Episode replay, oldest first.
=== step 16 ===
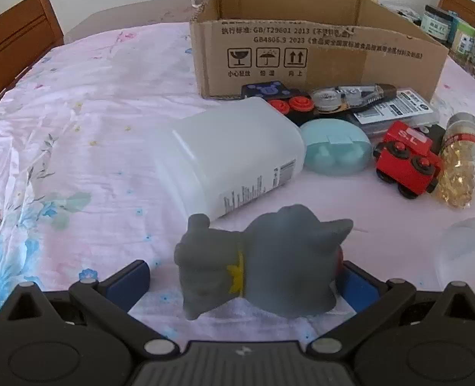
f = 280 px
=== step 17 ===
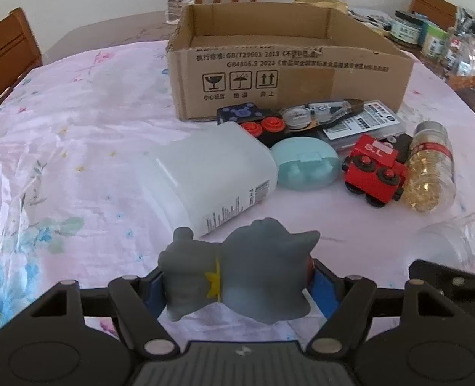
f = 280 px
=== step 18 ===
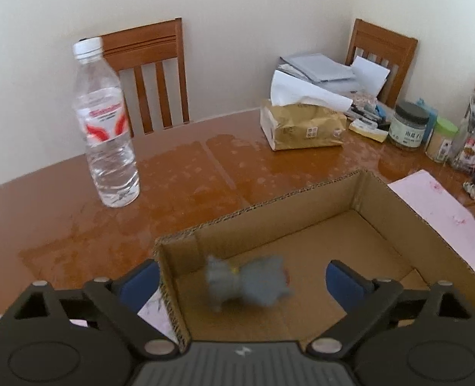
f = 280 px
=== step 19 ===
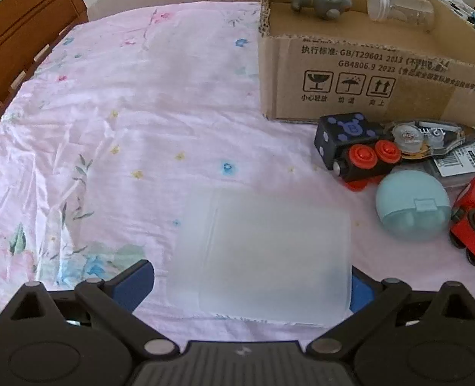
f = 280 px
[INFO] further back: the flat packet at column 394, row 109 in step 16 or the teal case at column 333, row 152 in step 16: the flat packet
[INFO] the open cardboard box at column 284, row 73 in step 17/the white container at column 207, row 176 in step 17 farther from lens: the open cardboard box
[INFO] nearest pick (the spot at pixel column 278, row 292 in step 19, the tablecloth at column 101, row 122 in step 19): the spot at pixel column 278, row 292 in step 19
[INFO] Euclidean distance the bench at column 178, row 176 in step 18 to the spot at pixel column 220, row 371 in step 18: 38.1 centimetres
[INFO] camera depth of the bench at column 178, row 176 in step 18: 41.8 centimetres
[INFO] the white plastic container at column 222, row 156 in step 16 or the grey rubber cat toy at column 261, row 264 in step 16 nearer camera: the grey rubber cat toy
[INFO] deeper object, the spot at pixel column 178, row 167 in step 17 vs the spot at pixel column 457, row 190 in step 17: the spot at pixel column 457, row 190 in step 17
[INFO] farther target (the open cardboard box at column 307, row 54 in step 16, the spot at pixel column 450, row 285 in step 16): the open cardboard box at column 307, row 54 in step 16
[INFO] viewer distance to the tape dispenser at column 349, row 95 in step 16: 22.3 centimetres
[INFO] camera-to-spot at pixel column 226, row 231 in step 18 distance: 26.6 centimetres
